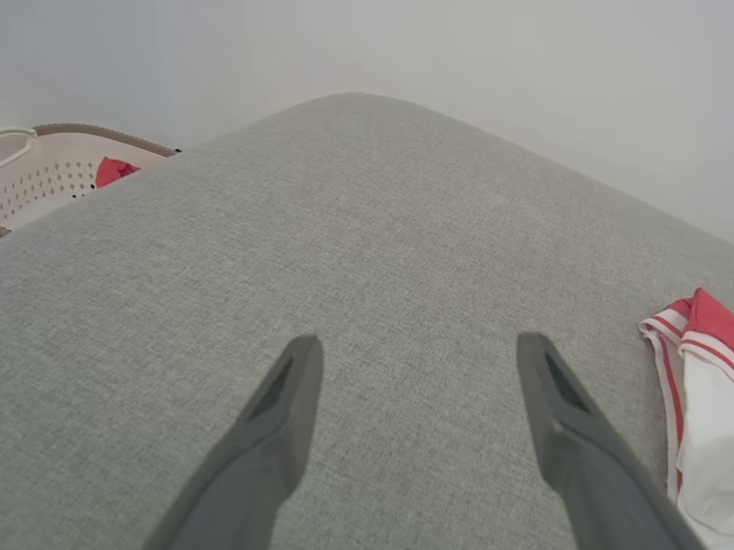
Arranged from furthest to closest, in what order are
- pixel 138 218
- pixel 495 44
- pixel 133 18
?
1. pixel 133 18
2. pixel 495 44
3. pixel 138 218

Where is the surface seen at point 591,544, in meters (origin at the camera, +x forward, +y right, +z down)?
(0.063, 0.032, 0.038)

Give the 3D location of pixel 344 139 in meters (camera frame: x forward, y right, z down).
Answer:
(0.401, -0.016, -0.107)

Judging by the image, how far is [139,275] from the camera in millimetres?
250

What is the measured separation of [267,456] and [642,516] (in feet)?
0.181

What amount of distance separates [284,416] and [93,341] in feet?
0.557

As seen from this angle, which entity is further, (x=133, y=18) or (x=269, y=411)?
(x=133, y=18)

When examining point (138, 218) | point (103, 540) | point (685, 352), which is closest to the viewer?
point (103, 540)

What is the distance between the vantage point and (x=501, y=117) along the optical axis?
0.668 meters

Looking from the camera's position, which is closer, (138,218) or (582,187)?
(138,218)

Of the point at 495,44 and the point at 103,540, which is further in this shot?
the point at 495,44

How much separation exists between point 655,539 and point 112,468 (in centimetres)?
18.4

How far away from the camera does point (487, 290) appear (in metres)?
0.271

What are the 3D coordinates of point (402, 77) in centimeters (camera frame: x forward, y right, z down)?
(70.8, 5.2, -28.1)

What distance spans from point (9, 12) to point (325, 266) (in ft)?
1.953

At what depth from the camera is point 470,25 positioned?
63.2 cm

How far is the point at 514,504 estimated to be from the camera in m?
0.184

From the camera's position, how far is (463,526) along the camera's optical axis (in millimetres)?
177

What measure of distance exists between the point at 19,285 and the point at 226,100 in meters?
0.707

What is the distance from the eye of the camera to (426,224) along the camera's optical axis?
12.34 inches

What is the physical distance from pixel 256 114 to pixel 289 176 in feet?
1.876

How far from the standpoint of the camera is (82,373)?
208 millimetres

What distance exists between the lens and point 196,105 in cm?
90.8
